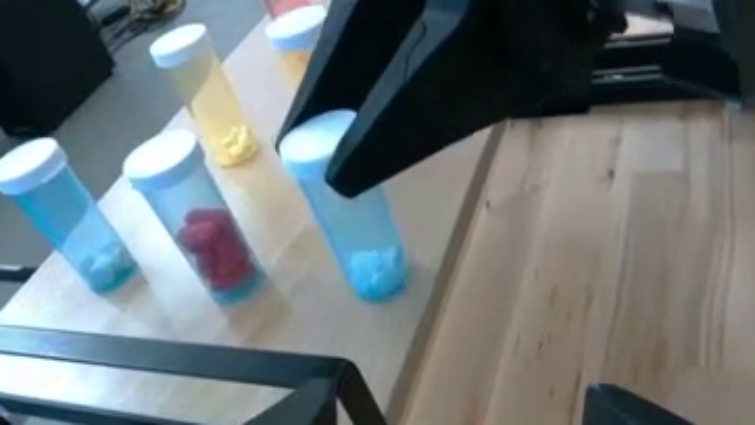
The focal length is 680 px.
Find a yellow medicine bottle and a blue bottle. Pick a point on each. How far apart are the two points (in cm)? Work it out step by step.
Yellow medicine bottle: at (182, 51), depth ≈ 28.8 cm
Blue bottle: at (34, 178), depth ≈ 24.0 cm
Offset in the image plane ≈ 7.3 cm
Depth offset = 28.8 - 24.0 = 4.8 cm
Distance = sqrt(offset in the image plane^2 + depth offset^2) = sqrt(7.3^2 + 4.8^2) = 8.7 cm
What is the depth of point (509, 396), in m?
0.360
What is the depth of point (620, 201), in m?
0.445
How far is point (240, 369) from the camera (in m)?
0.178
